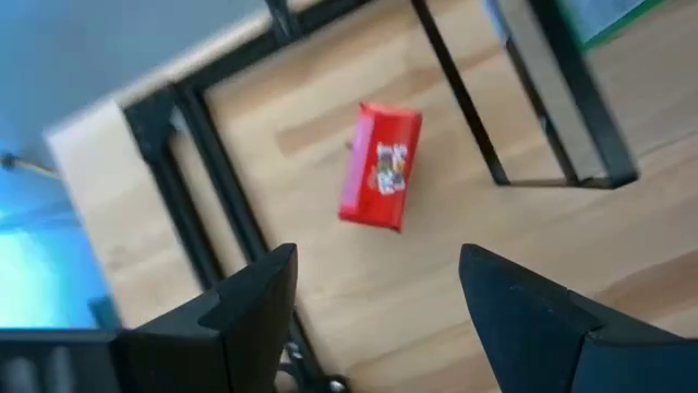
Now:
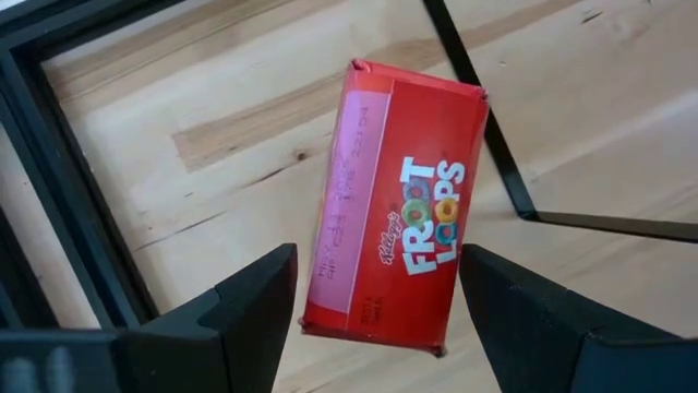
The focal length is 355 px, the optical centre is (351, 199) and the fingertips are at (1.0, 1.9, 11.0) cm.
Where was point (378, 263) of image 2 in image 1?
[368, 188]
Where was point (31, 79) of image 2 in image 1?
[200, 103]
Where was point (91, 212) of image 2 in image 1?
[231, 180]
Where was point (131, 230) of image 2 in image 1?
[252, 191]
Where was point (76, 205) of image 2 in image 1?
[224, 176]
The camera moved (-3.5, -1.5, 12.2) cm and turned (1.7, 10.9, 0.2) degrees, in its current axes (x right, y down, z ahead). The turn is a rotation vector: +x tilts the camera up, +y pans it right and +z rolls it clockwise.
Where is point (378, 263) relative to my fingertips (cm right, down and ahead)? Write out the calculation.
Same point in image 1: (368, 188)
Lens distortion: small
Corrected for the turn = (368, 188) rotated by (-1.7, -10.9, -0.2) degrees = (300, 199)
Parallax in x = 300 - 378 = -78 px
Pixels from centre = 300 - 351 = -51 px
Depth = (focal length * move right - pixels from centre * move ahead) / parallax = (355 * (-3.5) - (-51) * 12.2) / (-78) = (-1242.5 - (-622.2)) / (-78) = -620.3 / (-78) = 8.0 cm
Right of the camera = (x - centre x) * depth / focal length = (378 - 351) * 8.0 / 355 = 0.6 cm
Down from the camera = (y - centre y) * depth / focal length = (263 - 199) * 8.0 / 355 = 1.4 cm
From the fingertips = (right, down, depth) - fingertips = (0.6, 1.4, 8.0) - (1.0, 1.9, 11.0) = (-0.4, -0.5, -3.0) cm
Would closing now pinch that exact spot? maybe
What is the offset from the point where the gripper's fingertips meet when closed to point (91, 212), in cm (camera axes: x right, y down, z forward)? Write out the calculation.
Same point in image 1: (231, 180)
Lens distortion: small
Corrected for the turn = (231, 180) rotated by (-1.7, -10.9, -0.2) degrees = (150, 190)
Parallax in x = 150 - 91 = 59 px
Pixels from centre = 150 - 351 = -201 px
Depth = (focal length * move right - pixels from centre * move ahead) / parallax = (355 * (-3.5) - (-201) * 12.2) / 59 = (-1242.5 - (-2452.2)) / 59 = 1209.7 / 59 = 20.5 cm
Right of the camera ≈ -15.3 cm
Down from the camera ≈ 0.8 cm
From the fingertips = (right, down, depth) - fingertips = (-15.3, 0.8, 20.5) - (1.0, 1.9, 11.0) = (-16.3, -1.1, 9.5) cm
Would closing now pinch that exact spot? no
